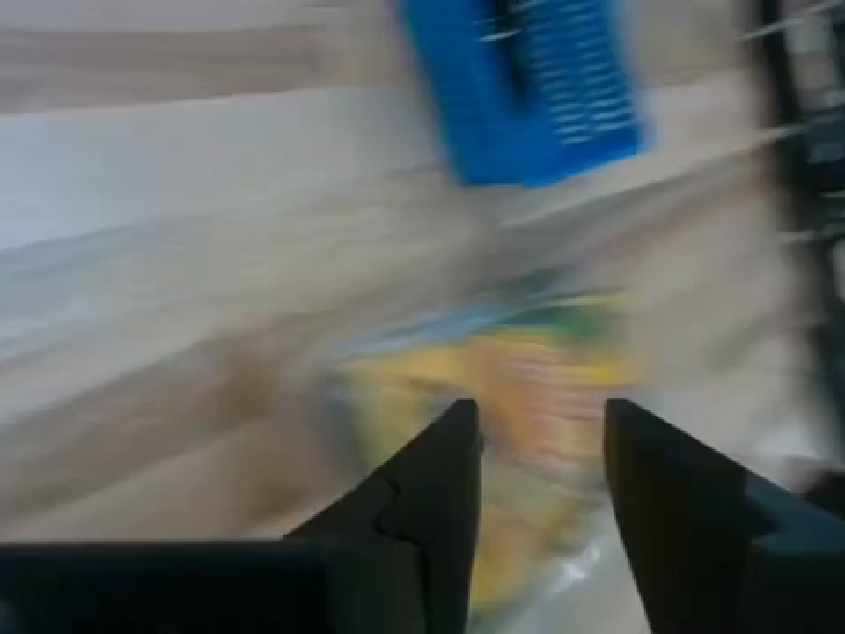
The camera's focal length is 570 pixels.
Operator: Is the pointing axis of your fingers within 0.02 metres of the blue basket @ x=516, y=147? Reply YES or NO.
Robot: NO
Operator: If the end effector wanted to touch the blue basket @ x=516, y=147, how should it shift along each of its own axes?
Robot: 0.002 metres left, 0.041 metres up and 0.183 metres forward
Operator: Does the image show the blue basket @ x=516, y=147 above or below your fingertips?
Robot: above
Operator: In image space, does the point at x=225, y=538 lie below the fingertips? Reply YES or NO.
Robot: YES
